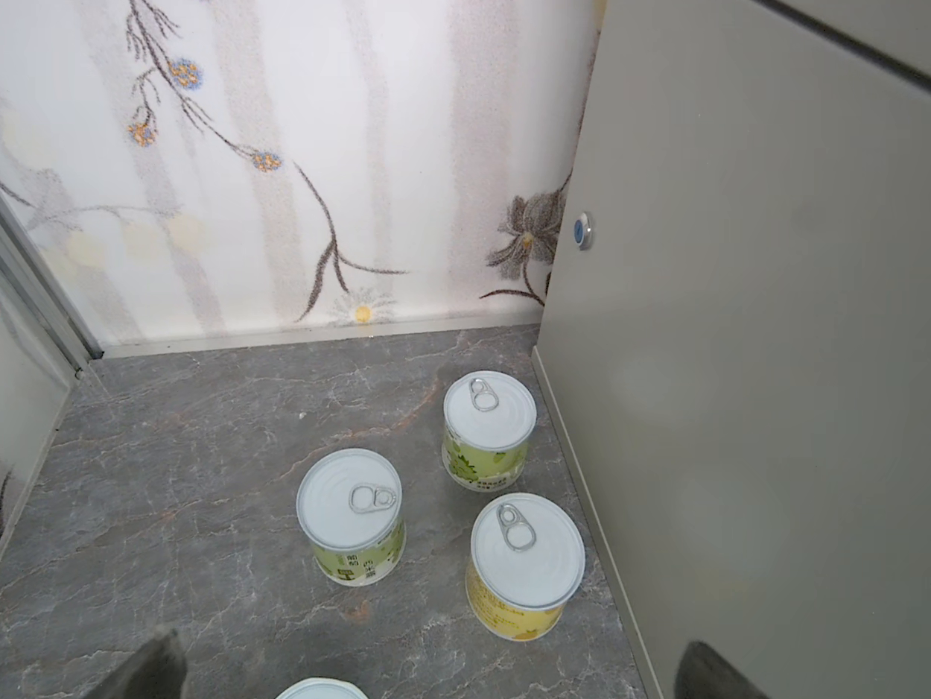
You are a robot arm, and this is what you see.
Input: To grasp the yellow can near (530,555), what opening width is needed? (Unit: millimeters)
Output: 72 millimeters
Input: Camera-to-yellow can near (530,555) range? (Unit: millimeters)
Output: 329 millimeters
